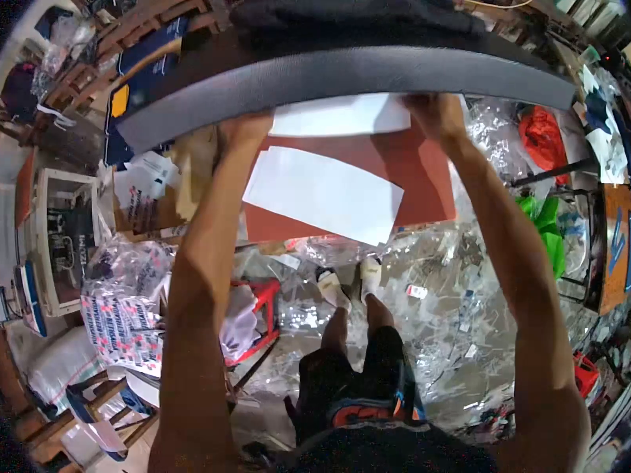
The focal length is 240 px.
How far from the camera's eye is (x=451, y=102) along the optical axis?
0.28 metres

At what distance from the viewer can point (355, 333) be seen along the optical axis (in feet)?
4.04

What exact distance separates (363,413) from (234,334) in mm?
579

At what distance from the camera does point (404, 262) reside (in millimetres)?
1198

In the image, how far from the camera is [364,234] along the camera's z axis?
1.333 feet

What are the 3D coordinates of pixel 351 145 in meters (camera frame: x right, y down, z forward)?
(0.065, -0.166, 0.417)

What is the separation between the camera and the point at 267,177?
1.356 feet

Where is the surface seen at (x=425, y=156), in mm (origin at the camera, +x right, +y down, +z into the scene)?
(200, -146, 395)

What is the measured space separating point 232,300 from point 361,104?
0.86m

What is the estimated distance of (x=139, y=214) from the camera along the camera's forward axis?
76.0 centimetres

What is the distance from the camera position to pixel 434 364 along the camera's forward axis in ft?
3.95

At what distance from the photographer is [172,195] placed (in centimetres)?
75.8

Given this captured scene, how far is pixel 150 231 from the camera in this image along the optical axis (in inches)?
31.42

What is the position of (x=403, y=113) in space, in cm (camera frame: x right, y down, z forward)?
(15.4, -21.7, 36.8)

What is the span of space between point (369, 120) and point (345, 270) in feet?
3.19

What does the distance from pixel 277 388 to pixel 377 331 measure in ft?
3.34
